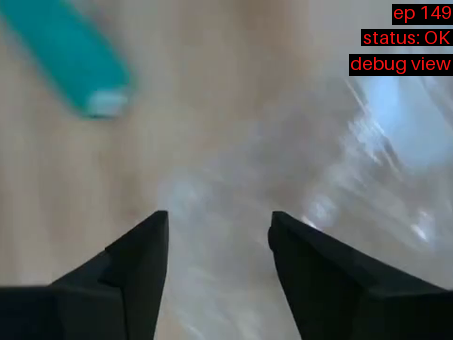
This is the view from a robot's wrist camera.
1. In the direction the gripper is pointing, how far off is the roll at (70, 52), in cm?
10.1
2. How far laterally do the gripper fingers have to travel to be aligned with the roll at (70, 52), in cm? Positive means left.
8.5
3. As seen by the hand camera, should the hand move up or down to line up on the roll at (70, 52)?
up
